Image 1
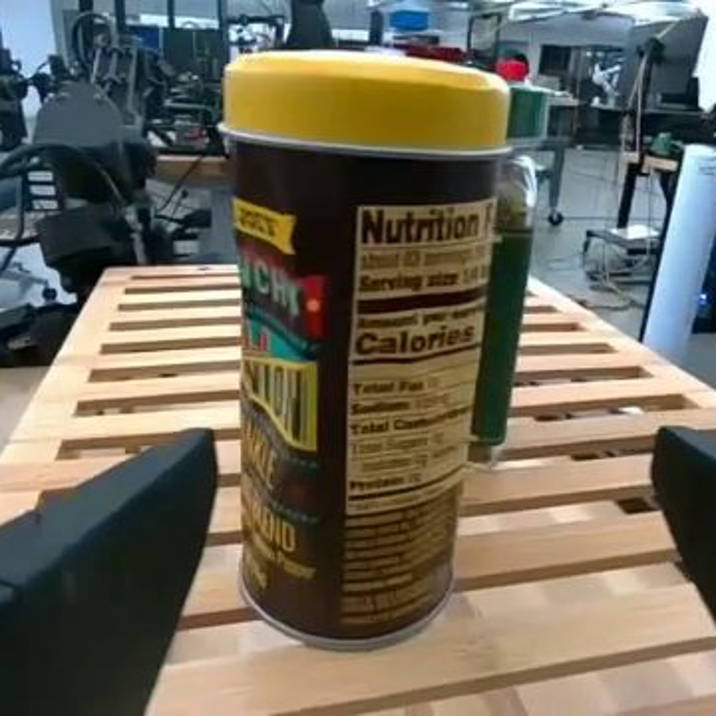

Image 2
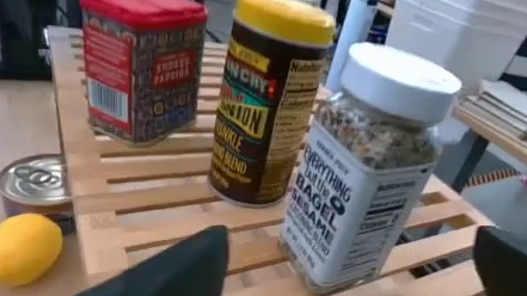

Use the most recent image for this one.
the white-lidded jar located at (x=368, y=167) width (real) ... 5 centimeters
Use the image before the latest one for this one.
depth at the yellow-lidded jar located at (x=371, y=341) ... 10 centimeters
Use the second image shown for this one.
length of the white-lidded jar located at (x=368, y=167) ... 11 centimeters
